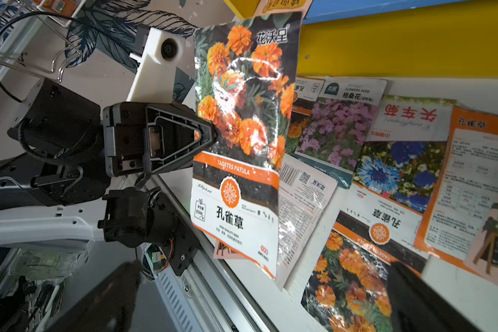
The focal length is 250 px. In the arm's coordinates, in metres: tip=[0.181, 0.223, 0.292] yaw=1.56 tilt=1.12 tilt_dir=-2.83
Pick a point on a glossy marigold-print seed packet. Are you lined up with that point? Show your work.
Glossy marigold-print seed packet: pixel (247, 52)
Where the gripper would land if lowered straight down: (391, 292)
Offset right in the image ≈ -0.025 m
Offset up in the image ≈ 0.142 m
Image right, in the arm's axes = (cos(yaw), sin(yaw)) = (cos(1.56), sin(1.56)) = (0.011, 1.000)
Image up, in the arm's axes = (-sin(yaw), cos(yaw)) = (-1.000, 0.011)
Move = offset right × image right + offset up × image up = -0.025 × (0.011, 1.000) + 0.142 × (-1.000, 0.011) = (-0.142, -0.023) m
Target = tip + move = (0.181, 0.223) + (-0.142, -0.023) = (0.039, 0.200) m
Length of the move = √((-0.142)² + (-0.023)²) = 0.144 m
Lined up (within 0.02 m)? 0.144 ≥ 0.02, so no
